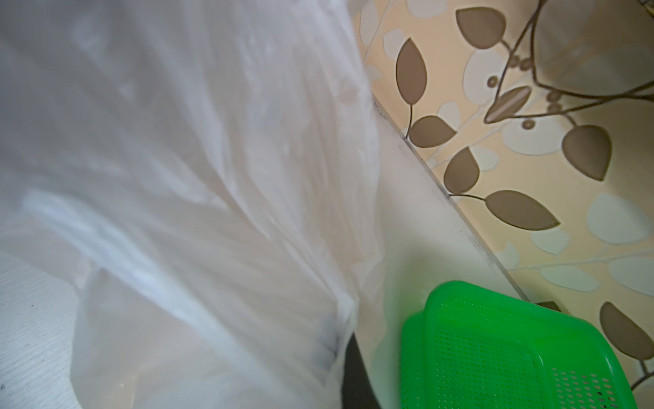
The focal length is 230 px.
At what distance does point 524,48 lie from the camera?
33.3cm

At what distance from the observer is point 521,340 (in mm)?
407

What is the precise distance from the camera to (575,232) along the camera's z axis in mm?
406

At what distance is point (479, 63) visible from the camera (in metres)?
0.375

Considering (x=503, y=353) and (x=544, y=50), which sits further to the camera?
(x=503, y=353)

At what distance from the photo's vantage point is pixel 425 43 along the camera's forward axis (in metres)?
0.408

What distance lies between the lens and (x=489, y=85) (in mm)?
380

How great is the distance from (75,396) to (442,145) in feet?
1.940

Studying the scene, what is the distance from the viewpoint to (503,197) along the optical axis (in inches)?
17.81

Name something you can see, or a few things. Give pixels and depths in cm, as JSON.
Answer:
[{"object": "tilted green basket", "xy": [495, 353], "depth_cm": 38.1}]

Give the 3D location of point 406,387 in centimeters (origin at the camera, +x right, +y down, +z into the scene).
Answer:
(9.5, 22.3, 29.3)

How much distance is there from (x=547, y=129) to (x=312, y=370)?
18.17 inches

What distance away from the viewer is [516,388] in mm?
370

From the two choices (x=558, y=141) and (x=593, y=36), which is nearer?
(x=593, y=36)

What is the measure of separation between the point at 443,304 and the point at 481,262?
0.691 feet

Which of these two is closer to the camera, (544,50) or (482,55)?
(544,50)

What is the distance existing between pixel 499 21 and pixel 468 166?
0.734ft

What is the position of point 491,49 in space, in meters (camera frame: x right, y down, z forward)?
(0.248, -0.220, 0.357)
